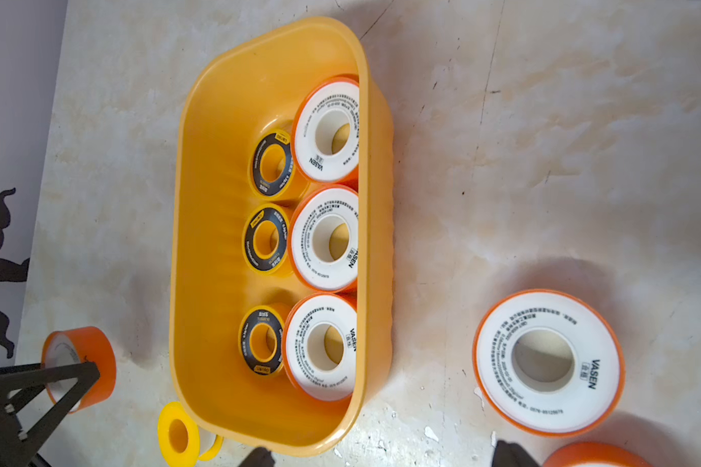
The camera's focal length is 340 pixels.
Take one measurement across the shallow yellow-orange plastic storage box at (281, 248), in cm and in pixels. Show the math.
Physical span ~ 24.6 cm
Opposite edges: (278, 452), (286, 26)
Span in the image = sqrt((286 - 278)**2 + (452 - 26)**2) = 426 px
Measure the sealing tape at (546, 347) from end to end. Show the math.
Physical span ~ 7.1 cm
Opposite edges: (499, 412), (597, 314)
Span in the image = sqrt((597 - 499)**2 + (412 - 314)**2) = 139 px
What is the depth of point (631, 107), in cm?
19.0
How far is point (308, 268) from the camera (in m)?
0.248
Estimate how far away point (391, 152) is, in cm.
24.1
